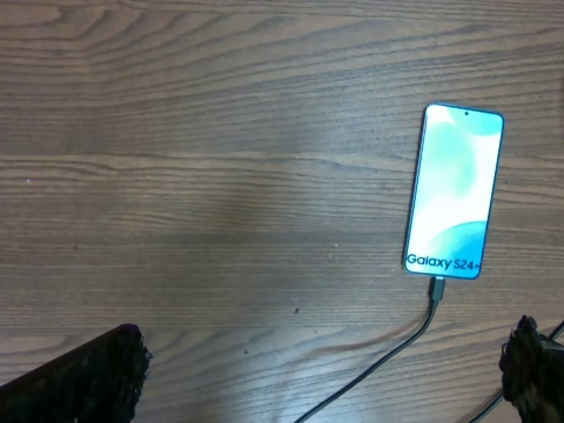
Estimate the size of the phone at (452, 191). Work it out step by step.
Physical size ~ 15.6 cm
Opposite edges: (441, 274), (465, 108)
Apparent size = sqrt((465 - 441)**2 + (274 - 108)**2) = 168 px
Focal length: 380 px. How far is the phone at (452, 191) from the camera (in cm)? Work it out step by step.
Distance = focal length * physical size / apparent size = 380 * 15.6 / 168 = 35.3 cm
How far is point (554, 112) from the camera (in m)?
0.365
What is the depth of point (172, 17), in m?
0.327
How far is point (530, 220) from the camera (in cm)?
37.3
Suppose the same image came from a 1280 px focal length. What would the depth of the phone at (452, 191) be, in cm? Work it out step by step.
Distance = focal length * physical size / apparent size = 1280 * 15.6 / 168 = 118.9 cm
